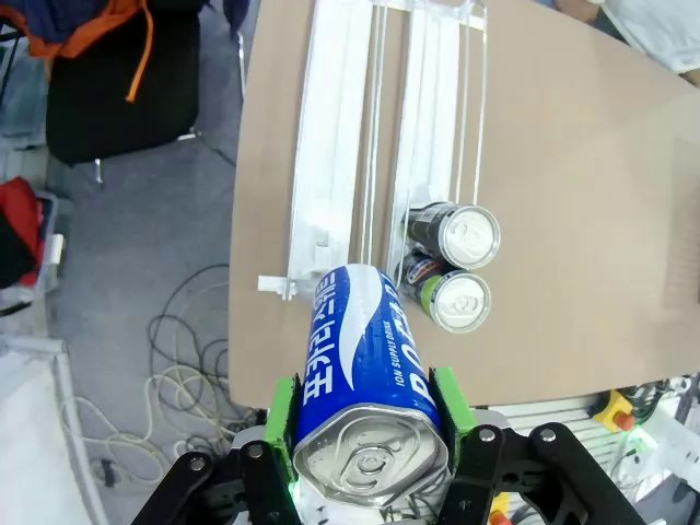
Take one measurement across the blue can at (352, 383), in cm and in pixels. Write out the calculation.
True size ≈ 4.3 cm
Edges: (305, 378), (429, 393)
Apparent size = √((429 - 305)² + (393 - 378)²) = 125 px
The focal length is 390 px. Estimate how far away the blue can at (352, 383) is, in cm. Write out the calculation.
Depth = focal length · true size / apparent size = 390 · 4.3 / 125 = 13.4 cm
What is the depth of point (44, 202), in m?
1.048
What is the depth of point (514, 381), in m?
0.539
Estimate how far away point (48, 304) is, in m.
1.235
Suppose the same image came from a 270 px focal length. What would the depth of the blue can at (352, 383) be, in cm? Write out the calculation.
Depth = focal length · true size / apparent size = 270 · 4.3 / 125 = 9.3 cm
